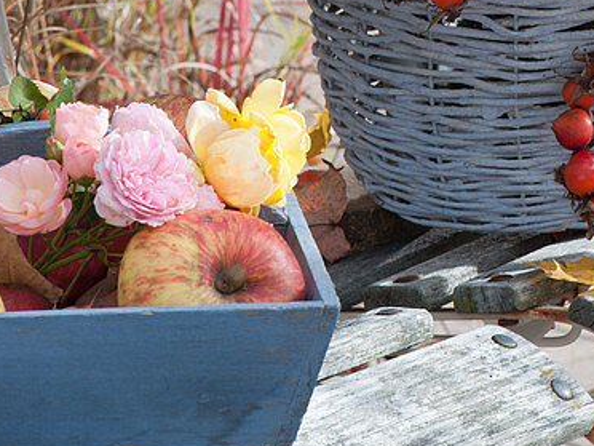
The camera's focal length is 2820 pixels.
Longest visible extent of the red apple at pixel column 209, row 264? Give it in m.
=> 0.08 m
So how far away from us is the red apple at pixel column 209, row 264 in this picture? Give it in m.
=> 1.29 m
